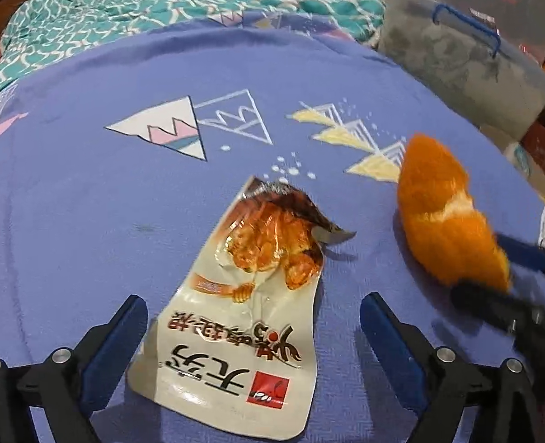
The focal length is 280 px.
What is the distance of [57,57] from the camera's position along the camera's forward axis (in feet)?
1.47

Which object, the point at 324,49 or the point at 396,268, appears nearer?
the point at 396,268

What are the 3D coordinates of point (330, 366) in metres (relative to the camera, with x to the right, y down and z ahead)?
(0.029, 0.069, 0.118)

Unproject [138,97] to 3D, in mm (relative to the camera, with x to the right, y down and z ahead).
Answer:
(-141, -134, 251)

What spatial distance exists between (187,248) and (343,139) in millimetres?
165

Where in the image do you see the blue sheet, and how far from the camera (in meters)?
[59, 214], 0.148 meters

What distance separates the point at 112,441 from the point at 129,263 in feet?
0.32

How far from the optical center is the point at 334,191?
191mm

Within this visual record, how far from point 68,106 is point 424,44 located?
2.151 ft

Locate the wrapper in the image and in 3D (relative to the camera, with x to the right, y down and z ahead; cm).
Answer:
(244,309), at (-1.3, 4.2, 12.7)

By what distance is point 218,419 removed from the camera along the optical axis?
0.10 meters

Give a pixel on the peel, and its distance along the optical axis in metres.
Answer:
(447, 219), 0.125 metres

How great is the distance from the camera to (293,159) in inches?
8.16

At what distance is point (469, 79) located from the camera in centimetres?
41.2

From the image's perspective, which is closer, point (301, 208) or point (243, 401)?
point (243, 401)

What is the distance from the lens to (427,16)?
0.40 m

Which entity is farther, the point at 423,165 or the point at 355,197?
the point at 355,197

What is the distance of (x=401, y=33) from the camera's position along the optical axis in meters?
0.47

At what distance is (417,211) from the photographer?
0.14 metres

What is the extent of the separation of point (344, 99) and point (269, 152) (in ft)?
0.48
